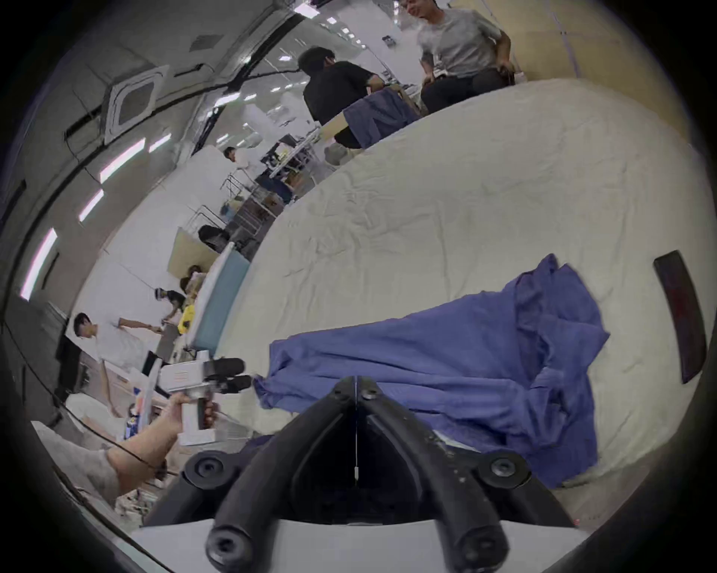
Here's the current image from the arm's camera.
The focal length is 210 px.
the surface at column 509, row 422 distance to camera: 0.142 metres
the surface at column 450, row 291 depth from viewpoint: 0.280 metres
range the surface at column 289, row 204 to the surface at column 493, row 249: 3.884 metres
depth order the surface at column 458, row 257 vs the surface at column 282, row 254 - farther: the surface at column 282, row 254
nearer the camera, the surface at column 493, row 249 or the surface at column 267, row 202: the surface at column 493, row 249
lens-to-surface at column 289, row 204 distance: 3.554 metres
